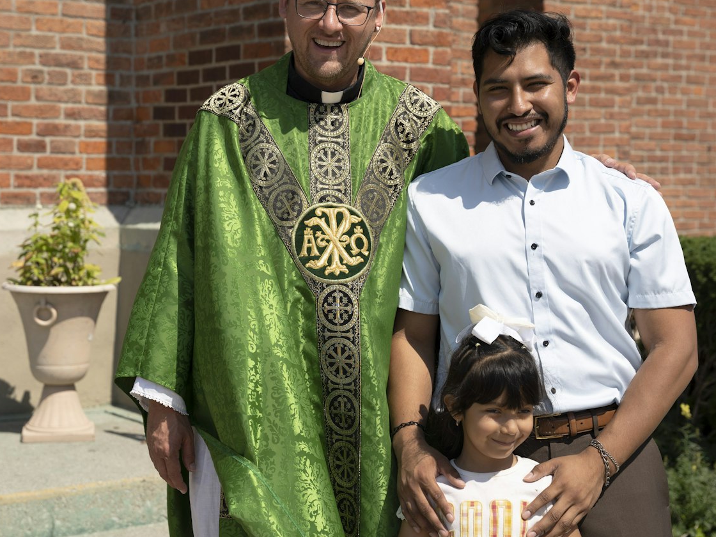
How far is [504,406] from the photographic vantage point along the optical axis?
7.51 ft

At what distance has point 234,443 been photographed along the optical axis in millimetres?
2489

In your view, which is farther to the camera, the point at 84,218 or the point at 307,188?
the point at 84,218

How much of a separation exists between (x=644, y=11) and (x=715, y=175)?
4.58 feet

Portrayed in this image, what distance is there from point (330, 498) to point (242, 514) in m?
0.22

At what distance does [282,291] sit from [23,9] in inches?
142

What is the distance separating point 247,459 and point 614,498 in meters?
0.85

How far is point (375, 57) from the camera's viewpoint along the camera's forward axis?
508cm

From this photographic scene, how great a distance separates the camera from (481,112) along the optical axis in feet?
8.15

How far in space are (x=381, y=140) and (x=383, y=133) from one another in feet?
0.08

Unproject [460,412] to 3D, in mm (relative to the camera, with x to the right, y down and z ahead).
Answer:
(228, 320, 2368)

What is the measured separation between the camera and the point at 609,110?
7247 millimetres

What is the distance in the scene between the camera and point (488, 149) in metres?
2.60

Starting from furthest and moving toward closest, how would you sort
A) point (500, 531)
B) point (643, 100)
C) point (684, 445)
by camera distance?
point (643, 100), point (684, 445), point (500, 531)

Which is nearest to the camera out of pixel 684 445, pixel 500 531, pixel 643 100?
pixel 500 531

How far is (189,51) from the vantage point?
5543 millimetres

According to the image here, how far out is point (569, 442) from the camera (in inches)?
96.2

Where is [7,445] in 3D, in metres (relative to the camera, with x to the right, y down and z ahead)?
(-1.60, 0.81, 4.84)

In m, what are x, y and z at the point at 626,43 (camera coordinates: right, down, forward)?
(1.85, -1.55, 7.33)

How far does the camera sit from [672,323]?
2.43 meters

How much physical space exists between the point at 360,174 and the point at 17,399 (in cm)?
348

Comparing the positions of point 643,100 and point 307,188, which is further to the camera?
point 643,100

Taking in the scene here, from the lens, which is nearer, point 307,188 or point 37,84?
point 307,188
